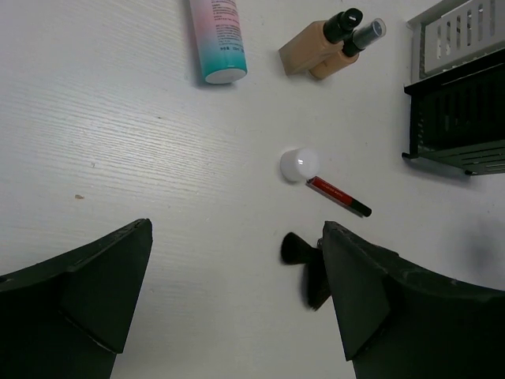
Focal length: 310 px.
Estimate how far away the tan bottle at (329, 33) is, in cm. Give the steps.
Real size: about 10.0 cm
Opposite edges: (282, 63), (361, 14)
Apparent size = sqrt((361 - 282)^2 + (63 - 14)^2) = 93 px
Distance from the camera = focal length * real size / apparent size = 310 * 10.0 / 93 = 33.3 cm
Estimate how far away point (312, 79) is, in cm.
38.5
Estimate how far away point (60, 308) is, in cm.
7.9
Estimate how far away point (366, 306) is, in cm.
9.4
